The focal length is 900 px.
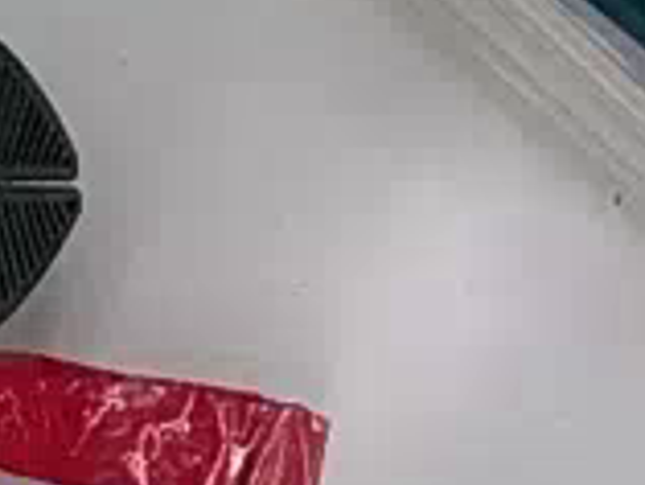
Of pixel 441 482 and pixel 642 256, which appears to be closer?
pixel 441 482

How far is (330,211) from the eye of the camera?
273mm

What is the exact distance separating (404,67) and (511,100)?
0.051 meters

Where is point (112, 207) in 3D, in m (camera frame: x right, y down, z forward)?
(-0.054, -0.009, 0.233)

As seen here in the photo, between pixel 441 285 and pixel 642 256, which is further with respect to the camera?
pixel 642 256

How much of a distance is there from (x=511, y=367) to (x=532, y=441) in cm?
2.6

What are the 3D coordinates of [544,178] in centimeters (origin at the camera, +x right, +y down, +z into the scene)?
(8.3, -2.4, 33.1)

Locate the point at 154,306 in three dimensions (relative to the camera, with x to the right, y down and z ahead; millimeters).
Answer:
(-44, 16, 236)

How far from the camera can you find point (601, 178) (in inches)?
13.76

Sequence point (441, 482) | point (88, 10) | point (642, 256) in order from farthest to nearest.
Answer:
point (642, 256)
point (441, 482)
point (88, 10)

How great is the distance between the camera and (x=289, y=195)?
10.44 inches

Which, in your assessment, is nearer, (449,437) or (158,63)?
(158,63)

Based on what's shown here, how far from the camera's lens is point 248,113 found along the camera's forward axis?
0.261 metres

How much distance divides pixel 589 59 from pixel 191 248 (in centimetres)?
15.4

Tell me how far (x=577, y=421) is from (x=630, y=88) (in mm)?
120

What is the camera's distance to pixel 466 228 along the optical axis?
11.95 inches

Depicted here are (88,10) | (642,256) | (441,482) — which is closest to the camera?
(88,10)

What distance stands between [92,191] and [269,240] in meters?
0.054

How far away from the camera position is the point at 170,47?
0.250 metres

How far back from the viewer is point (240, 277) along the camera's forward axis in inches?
9.90

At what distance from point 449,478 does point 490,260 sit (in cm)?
7.4

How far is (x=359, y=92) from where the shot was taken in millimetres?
287

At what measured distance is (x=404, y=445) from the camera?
0.274 metres
